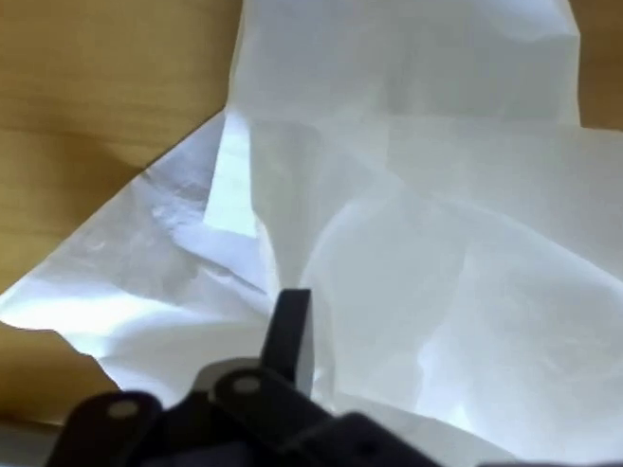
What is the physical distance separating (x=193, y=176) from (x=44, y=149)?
5.2cm

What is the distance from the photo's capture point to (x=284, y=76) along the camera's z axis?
22.4 centimetres

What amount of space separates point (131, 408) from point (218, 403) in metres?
0.01

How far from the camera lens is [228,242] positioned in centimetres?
25.3

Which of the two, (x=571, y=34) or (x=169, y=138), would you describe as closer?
(x=571, y=34)

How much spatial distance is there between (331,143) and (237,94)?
3.4cm

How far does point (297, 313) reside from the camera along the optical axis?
14.3 centimetres

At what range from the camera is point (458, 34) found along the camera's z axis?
0.21 m

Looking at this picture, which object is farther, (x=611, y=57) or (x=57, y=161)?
(x=57, y=161)

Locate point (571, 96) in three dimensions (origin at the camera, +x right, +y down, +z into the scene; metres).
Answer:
(0.084, -0.044, 0.218)

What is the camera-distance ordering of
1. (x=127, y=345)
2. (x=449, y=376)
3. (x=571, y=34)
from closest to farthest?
1. (x=571, y=34)
2. (x=449, y=376)
3. (x=127, y=345)

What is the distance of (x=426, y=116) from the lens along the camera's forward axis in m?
0.23

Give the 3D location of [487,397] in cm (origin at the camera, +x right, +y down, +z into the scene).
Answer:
(6.1, 5.7, 23.7)

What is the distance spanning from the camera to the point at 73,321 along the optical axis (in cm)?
26.1

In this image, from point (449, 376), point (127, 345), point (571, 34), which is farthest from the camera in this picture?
point (127, 345)

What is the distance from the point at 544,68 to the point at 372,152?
61 mm

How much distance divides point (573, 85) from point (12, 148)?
0.19 meters

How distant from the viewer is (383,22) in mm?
214

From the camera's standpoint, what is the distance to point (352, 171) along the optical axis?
0.23 m

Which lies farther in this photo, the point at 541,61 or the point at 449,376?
the point at 449,376

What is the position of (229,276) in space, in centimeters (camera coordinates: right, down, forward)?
(-3.0, 1.6, 25.8)

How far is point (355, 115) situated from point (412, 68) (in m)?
0.02

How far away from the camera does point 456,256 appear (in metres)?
0.23
